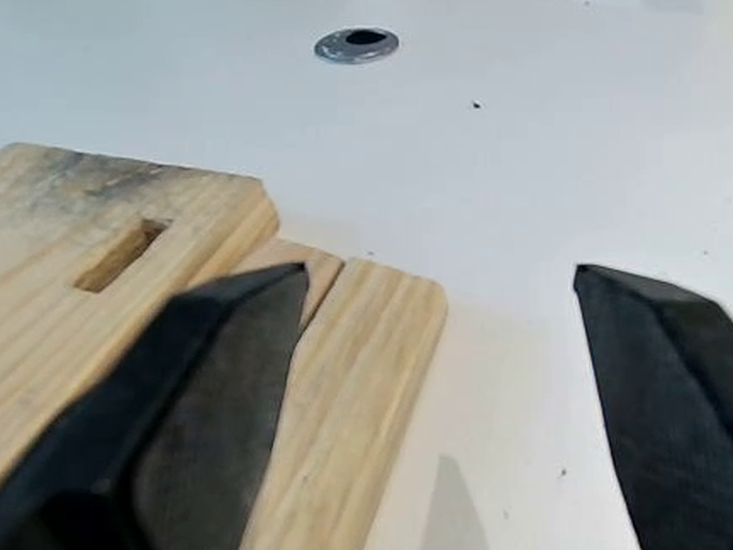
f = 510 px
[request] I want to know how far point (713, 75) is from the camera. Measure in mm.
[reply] 274 mm
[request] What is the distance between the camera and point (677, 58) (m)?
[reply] 0.295 m
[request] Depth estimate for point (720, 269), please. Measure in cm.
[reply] 17.6 cm
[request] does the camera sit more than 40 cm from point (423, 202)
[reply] No
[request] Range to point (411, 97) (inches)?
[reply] 11.7 in
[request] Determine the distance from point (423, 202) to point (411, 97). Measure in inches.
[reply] 4.0 in
